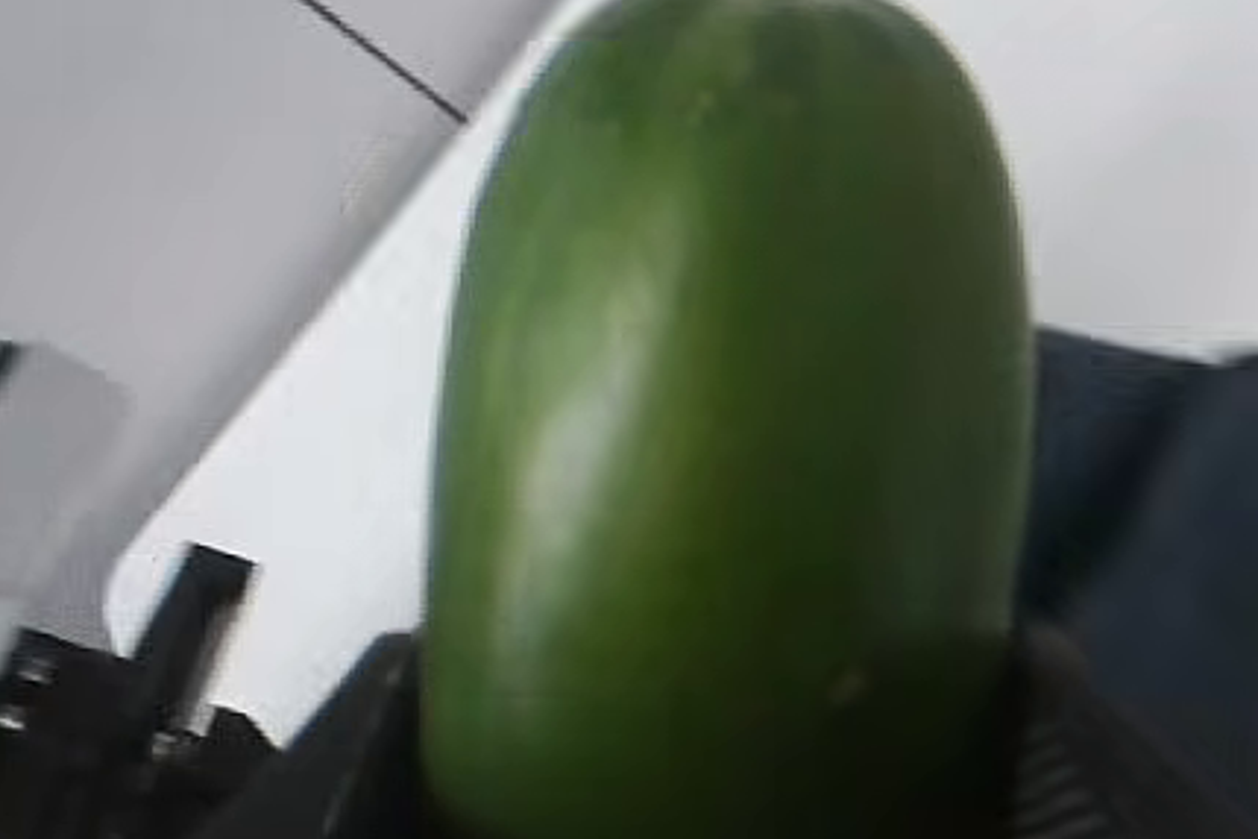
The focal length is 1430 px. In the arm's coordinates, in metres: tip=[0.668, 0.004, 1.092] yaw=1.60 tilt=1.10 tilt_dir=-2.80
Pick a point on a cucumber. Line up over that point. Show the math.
Cucumber: at (731, 435)
Where the gripper would land: (708, 712)
Error right in the picture ≈ 0.025 m
Error up in the picture ≈ -0.002 m
Picture right, in the arm's axes = (cos(yaw), sin(yaw)) = (cos(1.60), sin(1.60)) = (-0.029, 1.000)
Picture up, in the arm's axes = (-sin(yaw), cos(yaw)) = (-1.000, -0.029)
Move = error right * picture right + error up * picture up = 0.025 * (-0.029, 1.000) + (-0.002) * (-1.000, -0.029) = (0.001, 0.025) m
New position = tip + move = (0.668, 0.004) + (0.001, 0.025) = (0.669, 0.029) m
Length of the move = sqrt(0.001^2 + 0.025^2) = 0.025 m
Lined up already (within 0.02 m)? 0.025 >= 0.02, so no
